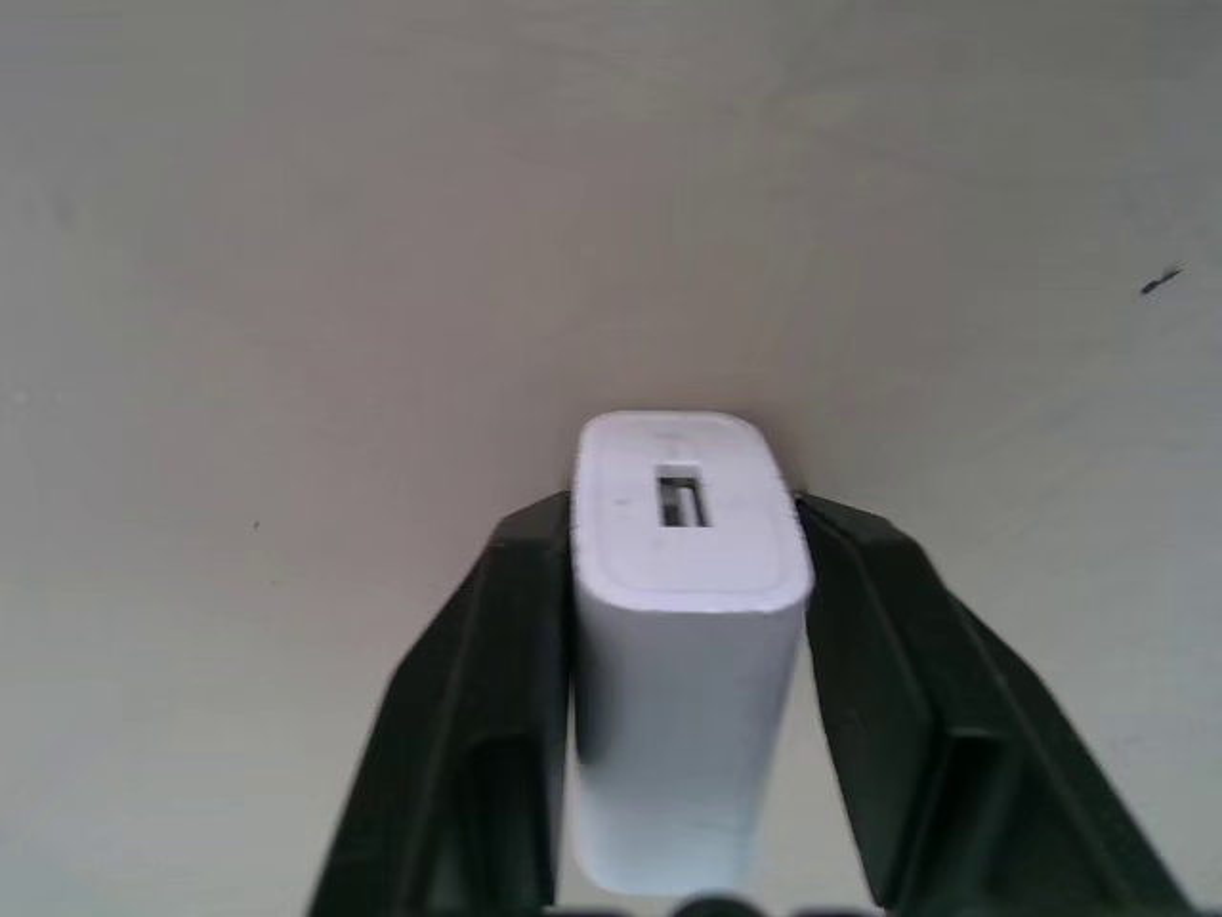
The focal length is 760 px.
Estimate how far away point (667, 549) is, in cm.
7.9
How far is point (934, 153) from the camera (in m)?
0.077
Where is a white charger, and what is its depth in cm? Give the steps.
Location: (686, 648)
Edges: (577, 654), (797, 654)
Size in pixels = 797 - 577 = 220 px
Physical size ≈ 2.3 cm
Distance from the camera = focal length × physical size / size in pixels = 760 × 2.3 / 220 = 7.9 cm
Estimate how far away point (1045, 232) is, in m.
0.082
